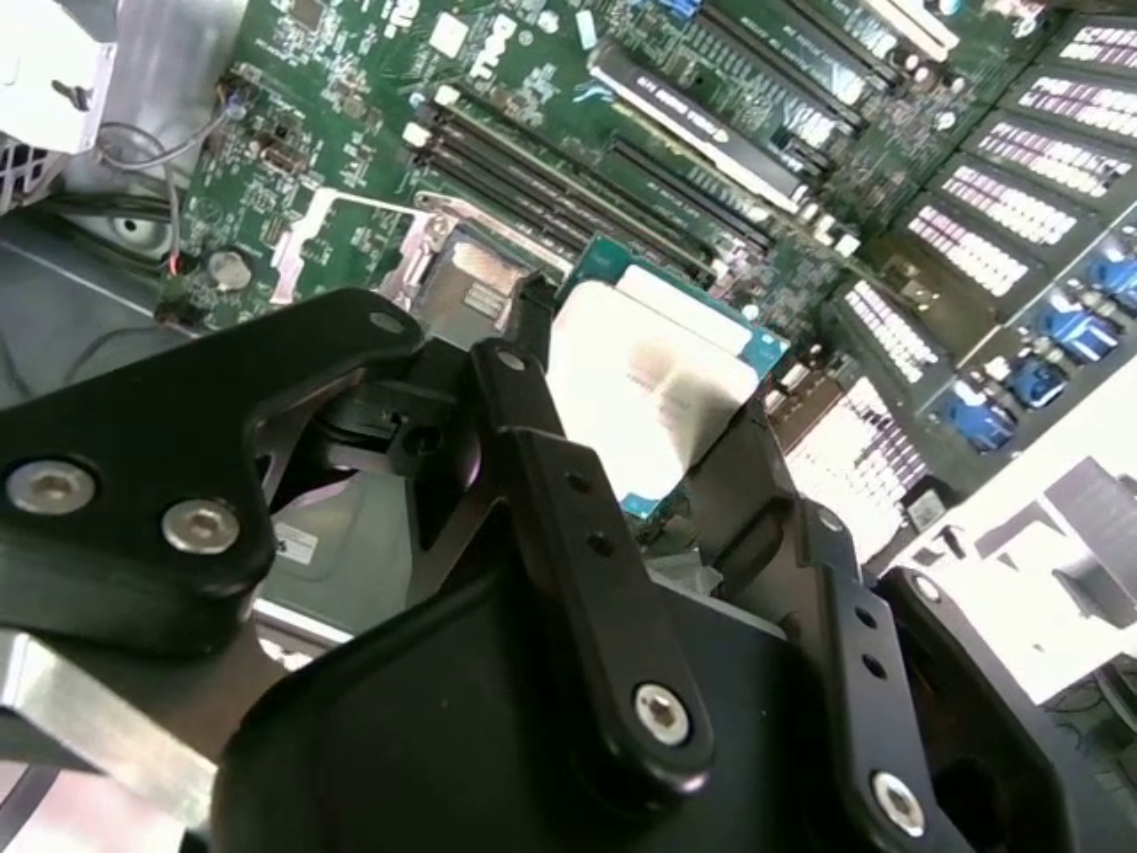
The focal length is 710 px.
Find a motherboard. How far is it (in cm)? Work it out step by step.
Location: (416, 141)
Opposite edges: (199, 168), (935, 168)
Size in the image = 935 - 199 = 736 px
Actual size ~ 32.9 cm
Distance = focal length * actual size / size in the image = 710 * 32.9 / 736 = 31.7 cm
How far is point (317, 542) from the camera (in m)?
0.30
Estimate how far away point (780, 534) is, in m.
0.12
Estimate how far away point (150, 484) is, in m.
0.07
